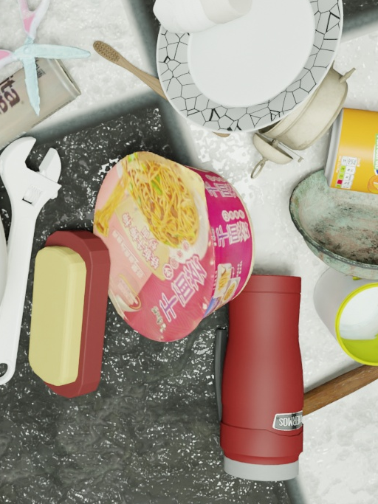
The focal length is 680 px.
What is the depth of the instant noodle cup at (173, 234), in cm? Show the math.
Edge pixels: (157, 154), (157, 341)
True size parallel to the image plane ≈ 18.0 cm
Apparent size = 341 − 154 = 187 px
Depth = focal length × true size ÷ apparent size = 680 × 18.0 ÷ 187 = 65.5 cm
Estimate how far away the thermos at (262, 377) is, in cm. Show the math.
Edge pixels: (262, 275), (262, 481)
True size parallel to the image plane ≈ 21.4 cm
Apparent size = 481 − 275 = 206 px
Depth = focal length × true size ÷ apparent size = 680 × 21.4 ÷ 206 = 70.6 cm
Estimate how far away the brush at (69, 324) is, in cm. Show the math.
Edge pixels: (75, 230), (62, 396)
True size parallel to the image plane ≈ 17.1 cm
Apparent size = √((75 − 62)² + (396 − 230)²) = 167 px
Depth = focal length × true size ÷ apparent size = 680 × 17.1 ÷ 167 = 69.6 cm
